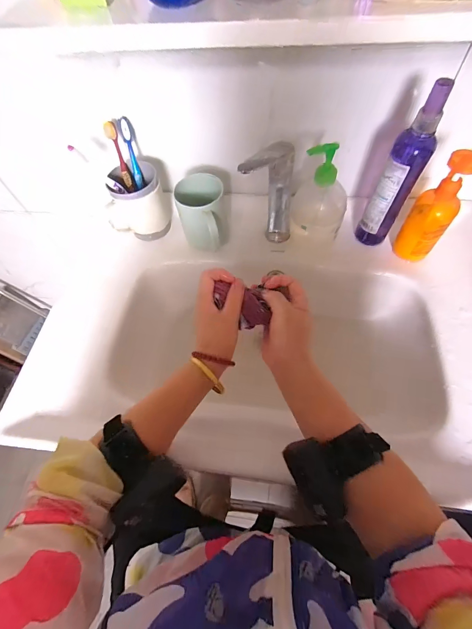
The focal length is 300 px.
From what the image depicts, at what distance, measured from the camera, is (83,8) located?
0.303 metres

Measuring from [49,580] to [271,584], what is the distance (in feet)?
0.626

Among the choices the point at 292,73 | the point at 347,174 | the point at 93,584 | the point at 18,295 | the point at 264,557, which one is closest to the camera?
the point at 93,584

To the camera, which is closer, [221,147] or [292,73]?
[292,73]

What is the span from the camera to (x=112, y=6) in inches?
12.93

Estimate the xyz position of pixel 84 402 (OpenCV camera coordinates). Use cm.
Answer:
(-21.4, 12.5, 42.7)

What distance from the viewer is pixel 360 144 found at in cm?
48.0

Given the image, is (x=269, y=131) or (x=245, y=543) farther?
(x=269, y=131)

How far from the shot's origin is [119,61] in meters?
0.414

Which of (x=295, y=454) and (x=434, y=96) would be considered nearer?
(x=295, y=454)

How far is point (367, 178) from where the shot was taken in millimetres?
527

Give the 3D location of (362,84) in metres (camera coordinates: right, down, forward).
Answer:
(0.175, -0.318, 0.418)

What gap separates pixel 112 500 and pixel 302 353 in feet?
0.794

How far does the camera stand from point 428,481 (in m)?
0.337

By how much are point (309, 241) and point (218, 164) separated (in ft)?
0.721

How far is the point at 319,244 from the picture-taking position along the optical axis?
0.512 m

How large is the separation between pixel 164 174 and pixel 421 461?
60.1 centimetres

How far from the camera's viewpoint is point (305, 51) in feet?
1.284

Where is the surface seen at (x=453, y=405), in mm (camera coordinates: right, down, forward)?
(277, 117, 386)

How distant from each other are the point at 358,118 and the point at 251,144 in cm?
16.7

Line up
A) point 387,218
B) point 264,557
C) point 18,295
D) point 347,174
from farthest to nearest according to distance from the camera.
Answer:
1. point 18,295
2. point 347,174
3. point 387,218
4. point 264,557

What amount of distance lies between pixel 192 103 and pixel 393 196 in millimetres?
335

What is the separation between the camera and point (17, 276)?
98.3 cm
